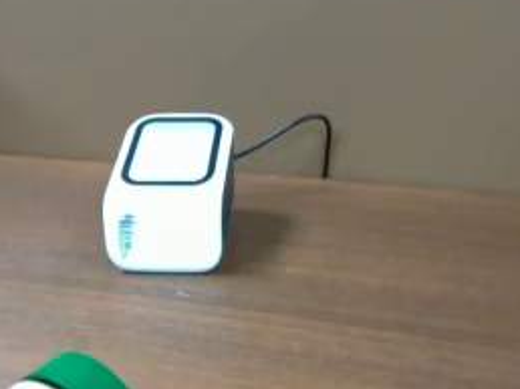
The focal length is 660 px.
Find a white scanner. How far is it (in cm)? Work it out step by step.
Pixel: (168, 202)
Endpoints: (105, 193), (230, 193)
Apparent size = 230 − 105 = 125 px
Real size ≈ 9.3 cm
Depth = focal length × real size / apparent size = 660 × 9.3 / 125 = 49.1 cm
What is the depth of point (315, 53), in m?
0.603
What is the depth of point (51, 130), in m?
0.713
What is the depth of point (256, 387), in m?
0.379
